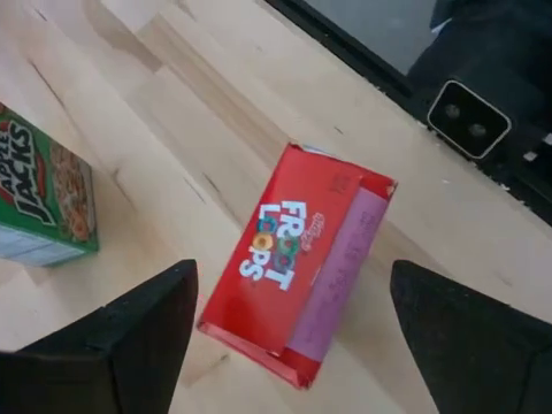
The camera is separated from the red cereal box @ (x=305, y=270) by one hundred twelve millimetres.
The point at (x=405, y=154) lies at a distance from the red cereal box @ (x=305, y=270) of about one hundred seventy-one millimetres.
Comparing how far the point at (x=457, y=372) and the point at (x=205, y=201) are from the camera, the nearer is the point at (x=457, y=372).
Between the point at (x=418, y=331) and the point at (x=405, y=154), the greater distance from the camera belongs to the point at (x=405, y=154).
